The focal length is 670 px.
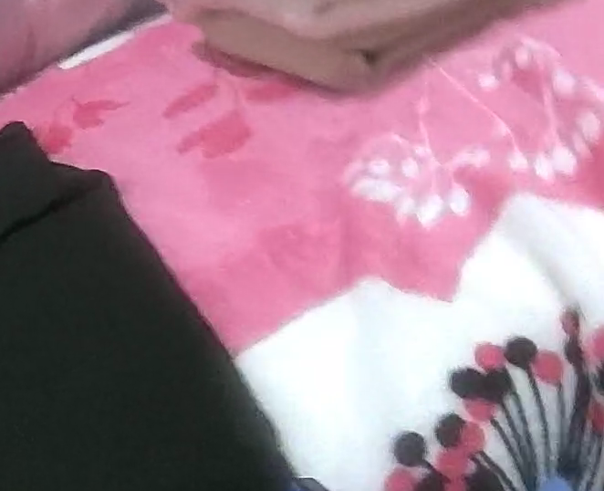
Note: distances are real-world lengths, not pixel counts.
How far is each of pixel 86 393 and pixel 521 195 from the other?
0.182 m

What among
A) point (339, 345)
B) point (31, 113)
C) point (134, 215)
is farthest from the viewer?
point (31, 113)

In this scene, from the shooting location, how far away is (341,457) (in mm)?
193

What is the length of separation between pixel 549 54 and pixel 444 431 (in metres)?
0.241

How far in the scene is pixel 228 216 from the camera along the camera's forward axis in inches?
12.94

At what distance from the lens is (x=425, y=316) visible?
0.748 feet

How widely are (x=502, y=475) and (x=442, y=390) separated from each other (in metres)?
0.032

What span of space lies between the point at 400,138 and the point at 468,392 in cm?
17.4

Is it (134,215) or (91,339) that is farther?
(134,215)

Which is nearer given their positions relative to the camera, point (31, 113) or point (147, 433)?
point (147, 433)

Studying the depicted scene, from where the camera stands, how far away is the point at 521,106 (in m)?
0.334

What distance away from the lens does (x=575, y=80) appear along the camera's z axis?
0.990ft

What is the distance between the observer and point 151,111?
52.3cm

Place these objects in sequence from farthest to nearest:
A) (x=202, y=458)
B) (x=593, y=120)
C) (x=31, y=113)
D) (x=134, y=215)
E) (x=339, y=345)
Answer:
1. (x=31, y=113)
2. (x=134, y=215)
3. (x=593, y=120)
4. (x=339, y=345)
5. (x=202, y=458)

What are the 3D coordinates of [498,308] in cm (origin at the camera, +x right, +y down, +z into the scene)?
(6.7, 1.9, 22.3)

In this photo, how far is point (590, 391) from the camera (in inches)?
7.50

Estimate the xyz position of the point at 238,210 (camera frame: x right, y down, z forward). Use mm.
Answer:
(-30, -17, 330)

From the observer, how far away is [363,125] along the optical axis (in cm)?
37.5

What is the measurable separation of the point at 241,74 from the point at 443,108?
0.222m

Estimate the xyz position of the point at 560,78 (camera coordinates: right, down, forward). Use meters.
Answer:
(0.128, -0.081, 0.308)

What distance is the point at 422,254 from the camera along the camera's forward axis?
25.6cm

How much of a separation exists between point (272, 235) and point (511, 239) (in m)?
0.105

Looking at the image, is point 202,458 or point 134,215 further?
point 134,215
